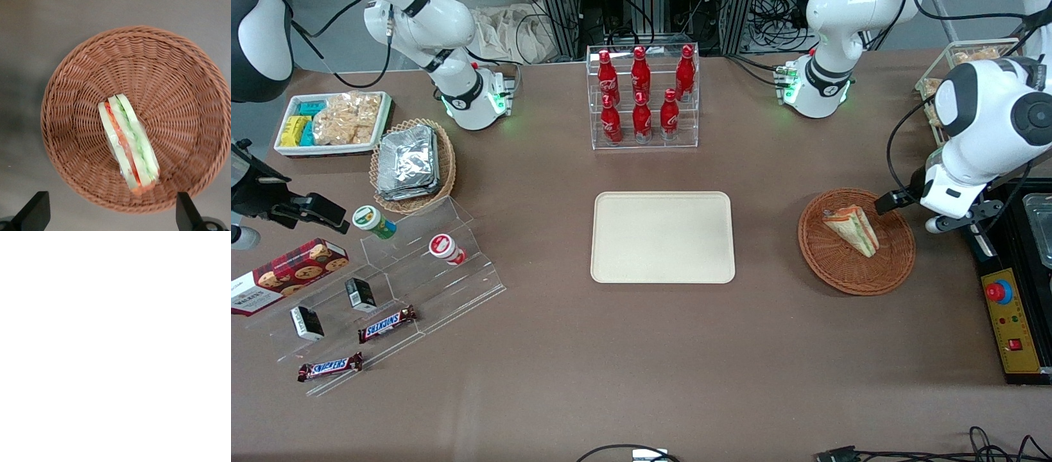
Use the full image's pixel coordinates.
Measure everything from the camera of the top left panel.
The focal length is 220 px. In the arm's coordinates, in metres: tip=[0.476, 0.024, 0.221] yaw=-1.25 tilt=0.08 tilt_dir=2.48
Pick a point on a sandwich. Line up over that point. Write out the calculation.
Sandwich: at (129, 148)
Going straight down, the gripper lands at: (128, 143)
Offset right in the picture: about 0.002 m
Offset up in the picture: about -0.006 m
Picture right, in the arm's axes = (cos(yaw), sin(yaw)) = (cos(-1.25), sin(-1.25)) = (0.315, -0.949)
Picture up, in the arm's axes = (-sin(yaw), cos(yaw)) = (0.949, 0.315)
Move = offset right * picture right + offset up * picture up = 0.002 * (0.315, -0.949) + (-0.006) * (0.949, 0.315) = (-0.005, -0.004) m
Goal = tip + move = (0.476, 0.024) + (-0.005, -0.004) = (0.471, 0.020) m
Distance to move = sqrt((-0.005)^2 + (-0.004)^2) = 0.006 m
Lined up before moving (within 0.02 m)? 0.006 < 0.02, so yes
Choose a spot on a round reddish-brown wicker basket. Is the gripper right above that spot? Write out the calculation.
Round reddish-brown wicker basket: at (185, 83)
Going straight down, the gripper lands at: (128, 143)
Offset right in the picture: about 0.088 m
Offset up in the picture: about 0.077 m
Picture right, in the arm's axes = (cos(yaw), sin(yaw)) = (cos(-1.25), sin(-1.25)) = (0.315, -0.949)
Picture up, in the arm's axes = (-sin(yaw), cos(yaw)) = (0.949, 0.315)
Move = offset right * picture right + offset up * picture up = 0.088 * (0.315, -0.949) + 0.077 * (0.949, 0.315) = (0.101, -0.059) m
Goal = tip + move = (0.476, 0.024) + (0.101, -0.059) = (0.577, -0.035) m
Distance to move = sqrt(0.101^2 + (-0.059)^2) = 0.117 m
Lined up (within 0.02 m)? 0.117 >= 0.02, so no
